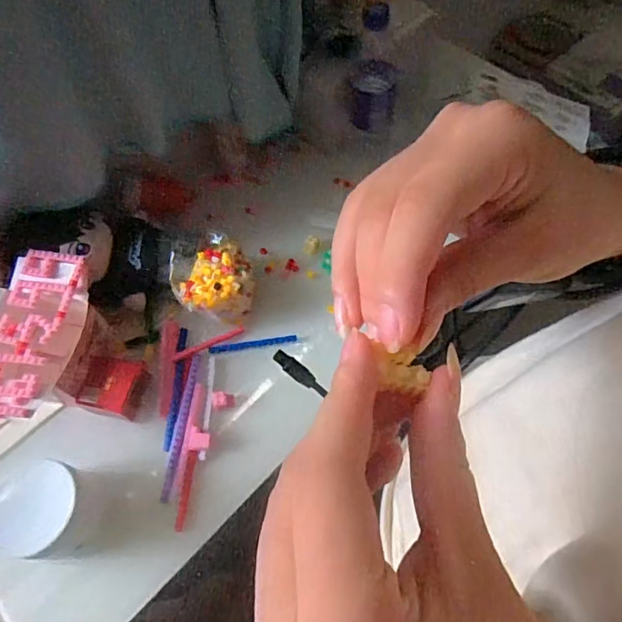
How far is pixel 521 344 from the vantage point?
0.906ft

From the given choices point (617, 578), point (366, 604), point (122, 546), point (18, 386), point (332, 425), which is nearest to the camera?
point (366, 604)

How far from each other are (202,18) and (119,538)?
543mm

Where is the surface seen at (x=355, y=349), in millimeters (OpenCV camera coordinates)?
(13, 11, 155)

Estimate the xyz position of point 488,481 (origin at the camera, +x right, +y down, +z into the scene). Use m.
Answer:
(0.095, 0.089, 0.285)

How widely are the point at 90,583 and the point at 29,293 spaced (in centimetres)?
28.5

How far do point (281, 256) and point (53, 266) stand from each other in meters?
0.264

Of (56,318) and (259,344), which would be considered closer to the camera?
(56,318)

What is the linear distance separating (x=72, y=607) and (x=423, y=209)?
1.738 ft

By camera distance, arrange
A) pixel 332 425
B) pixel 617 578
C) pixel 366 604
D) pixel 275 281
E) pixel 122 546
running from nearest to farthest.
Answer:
pixel 366 604
pixel 332 425
pixel 617 578
pixel 122 546
pixel 275 281

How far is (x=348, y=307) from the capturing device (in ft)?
0.588

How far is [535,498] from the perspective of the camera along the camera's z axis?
0.856 feet

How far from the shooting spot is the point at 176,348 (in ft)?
1.905

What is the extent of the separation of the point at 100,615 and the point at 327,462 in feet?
1.583

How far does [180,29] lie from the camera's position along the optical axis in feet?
1.638

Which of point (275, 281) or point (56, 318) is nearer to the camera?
point (56, 318)

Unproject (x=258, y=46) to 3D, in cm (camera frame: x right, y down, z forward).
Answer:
(-6.2, -31.2, 55.1)

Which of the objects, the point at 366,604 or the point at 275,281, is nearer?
the point at 366,604

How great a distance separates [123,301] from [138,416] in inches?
5.04

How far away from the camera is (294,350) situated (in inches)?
23.56

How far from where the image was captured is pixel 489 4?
518 millimetres

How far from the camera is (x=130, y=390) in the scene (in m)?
0.549

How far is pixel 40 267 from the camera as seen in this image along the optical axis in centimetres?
51.8
